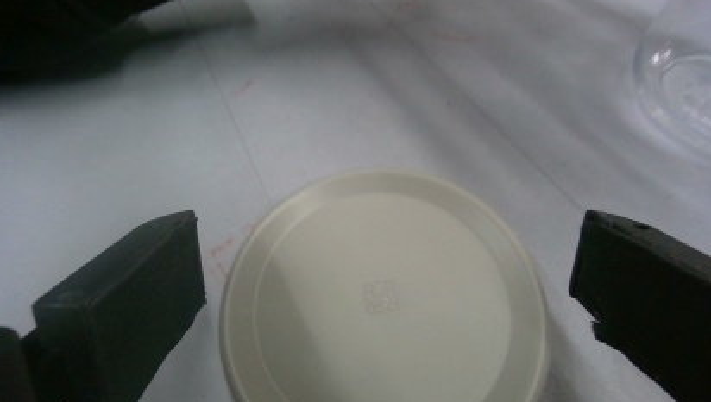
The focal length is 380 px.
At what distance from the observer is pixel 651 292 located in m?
0.068

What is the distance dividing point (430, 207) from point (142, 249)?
0.237ft

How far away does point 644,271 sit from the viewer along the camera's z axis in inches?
2.71

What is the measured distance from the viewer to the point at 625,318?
0.074 metres

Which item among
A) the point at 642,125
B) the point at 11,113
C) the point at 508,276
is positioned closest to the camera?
the point at 508,276

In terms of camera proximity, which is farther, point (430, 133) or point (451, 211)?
point (430, 133)

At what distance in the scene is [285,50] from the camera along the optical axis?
18.3 cm

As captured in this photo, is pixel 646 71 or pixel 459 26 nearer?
pixel 646 71

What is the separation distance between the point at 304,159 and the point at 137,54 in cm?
11.6

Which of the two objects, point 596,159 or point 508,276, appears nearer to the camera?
point 508,276

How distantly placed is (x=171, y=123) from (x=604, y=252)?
0.160m

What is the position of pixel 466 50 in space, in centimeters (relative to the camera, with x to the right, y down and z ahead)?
(5.2, -7.0, 17.6)

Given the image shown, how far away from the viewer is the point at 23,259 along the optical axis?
4.98 inches

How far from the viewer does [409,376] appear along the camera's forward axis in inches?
3.50

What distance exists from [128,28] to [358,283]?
7.78 inches

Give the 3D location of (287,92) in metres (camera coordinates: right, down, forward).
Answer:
(-0.030, -0.048, 0.166)

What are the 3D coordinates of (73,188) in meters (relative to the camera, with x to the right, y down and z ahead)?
(-0.109, -0.005, 0.142)

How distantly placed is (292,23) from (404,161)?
0.108 meters

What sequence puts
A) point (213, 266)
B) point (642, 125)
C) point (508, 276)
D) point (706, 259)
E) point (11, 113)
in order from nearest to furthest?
point (706, 259) < point (508, 276) < point (213, 266) < point (642, 125) < point (11, 113)

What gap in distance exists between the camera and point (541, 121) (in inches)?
5.86

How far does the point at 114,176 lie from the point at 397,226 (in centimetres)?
11.4

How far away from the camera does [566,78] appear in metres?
0.162

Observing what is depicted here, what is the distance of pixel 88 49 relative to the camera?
19.2cm
